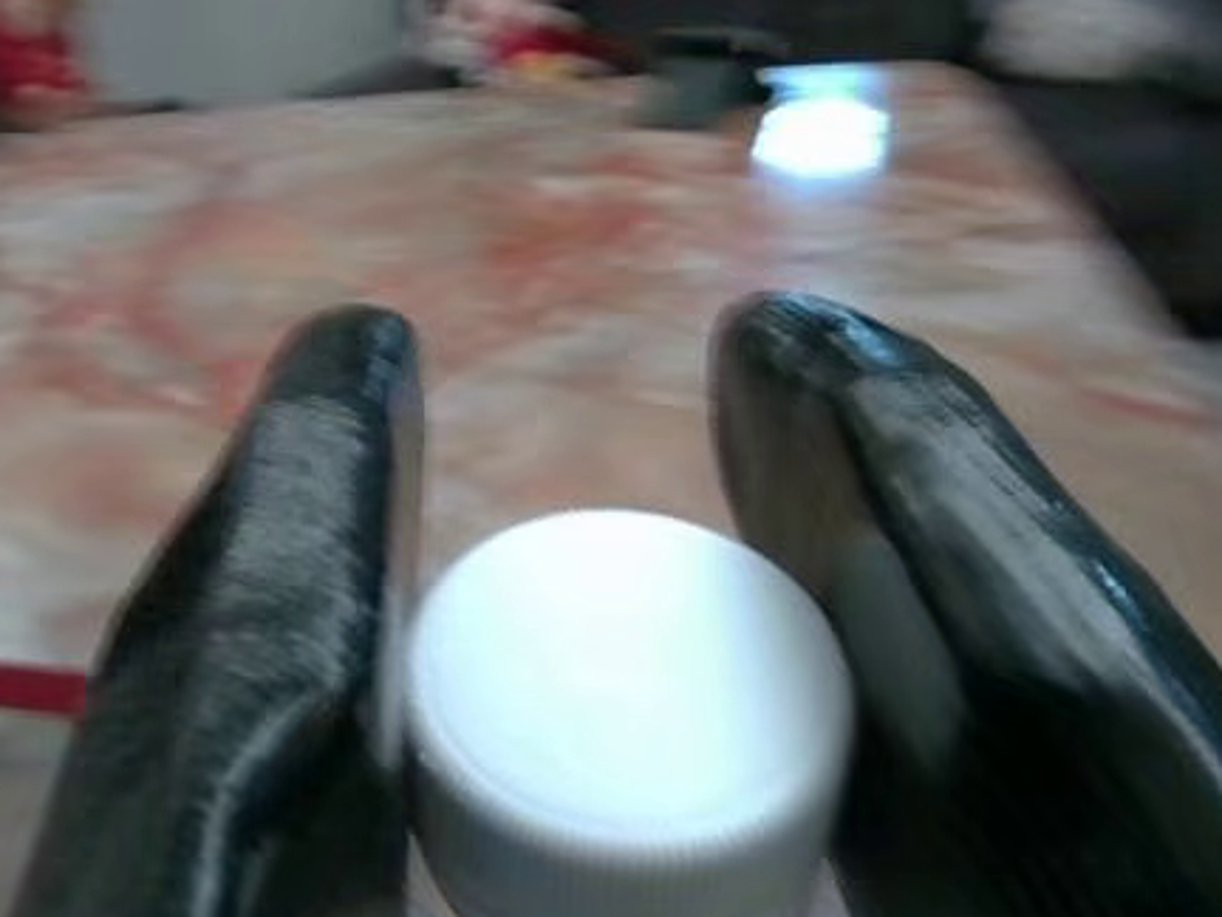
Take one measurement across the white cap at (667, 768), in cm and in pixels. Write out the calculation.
Actual size ≈ 2.3 cm
Edge pixels: (414, 768), (844, 768)
Size in pixels = 844 - 414 = 430 px
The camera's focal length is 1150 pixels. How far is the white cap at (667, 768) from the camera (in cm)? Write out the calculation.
Distance = focal length × actual size / size in pixels = 1150 × 2.3 / 430 = 6.2 cm
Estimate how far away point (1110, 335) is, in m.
0.430
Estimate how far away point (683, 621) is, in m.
0.068
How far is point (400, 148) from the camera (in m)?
0.863
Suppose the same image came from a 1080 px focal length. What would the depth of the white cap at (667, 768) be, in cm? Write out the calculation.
Distance = focal length × actual size / size in pixels = 1080 × 2.3 / 430 = 5.8 cm
